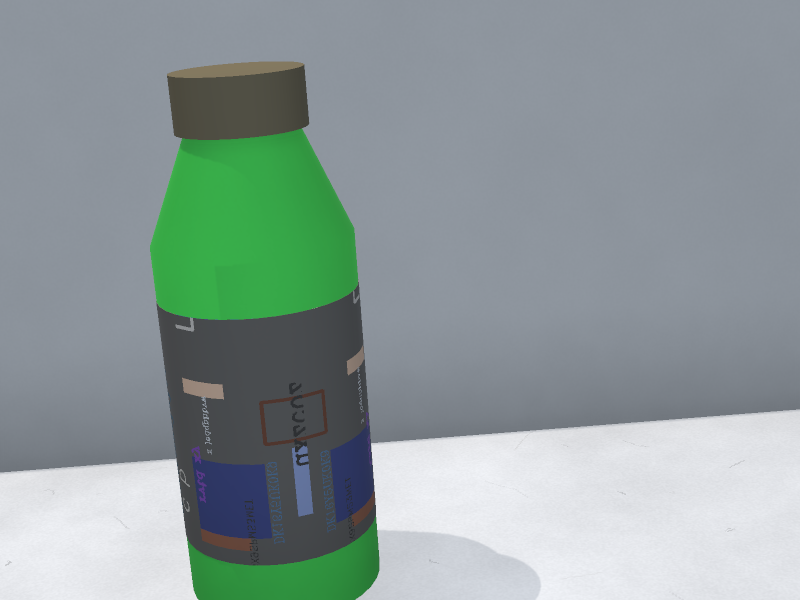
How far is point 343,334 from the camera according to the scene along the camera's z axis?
0.263 meters

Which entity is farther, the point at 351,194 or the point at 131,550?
the point at 351,194

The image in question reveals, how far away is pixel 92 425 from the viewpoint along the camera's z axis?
0.372m

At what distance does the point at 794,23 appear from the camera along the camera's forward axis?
1.141ft

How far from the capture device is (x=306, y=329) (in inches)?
10.05

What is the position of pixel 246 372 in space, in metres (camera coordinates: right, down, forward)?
(-0.033, 0.016, 0.254)

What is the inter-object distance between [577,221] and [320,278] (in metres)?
0.130

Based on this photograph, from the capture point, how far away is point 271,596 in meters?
0.270

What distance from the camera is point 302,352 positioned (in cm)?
25.6

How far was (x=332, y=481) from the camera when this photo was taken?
268 millimetres

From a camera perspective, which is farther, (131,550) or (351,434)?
(131,550)

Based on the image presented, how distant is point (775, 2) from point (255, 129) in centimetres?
17.8

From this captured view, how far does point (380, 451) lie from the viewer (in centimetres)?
36.1

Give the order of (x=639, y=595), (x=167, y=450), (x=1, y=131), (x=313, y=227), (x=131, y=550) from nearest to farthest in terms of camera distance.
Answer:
(x=313, y=227) < (x=639, y=595) < (x=131, y=550) < (x=1, y=131) < (x=167, y=450)

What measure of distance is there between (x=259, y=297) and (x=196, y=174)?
0.097 ft

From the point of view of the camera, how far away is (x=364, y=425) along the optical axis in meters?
0.276

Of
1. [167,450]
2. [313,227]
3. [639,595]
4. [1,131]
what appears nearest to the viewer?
[313,227]

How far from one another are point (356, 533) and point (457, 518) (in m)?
0.047

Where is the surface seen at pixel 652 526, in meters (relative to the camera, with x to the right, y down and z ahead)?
(0.065, 0.059, 0.305)

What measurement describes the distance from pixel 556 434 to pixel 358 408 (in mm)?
110

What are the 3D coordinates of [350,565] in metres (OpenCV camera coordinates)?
(-0.012, 0.062, 0.277)

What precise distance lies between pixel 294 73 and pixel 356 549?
111 millimetres

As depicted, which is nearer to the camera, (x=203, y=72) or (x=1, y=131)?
(x=203, y=72)
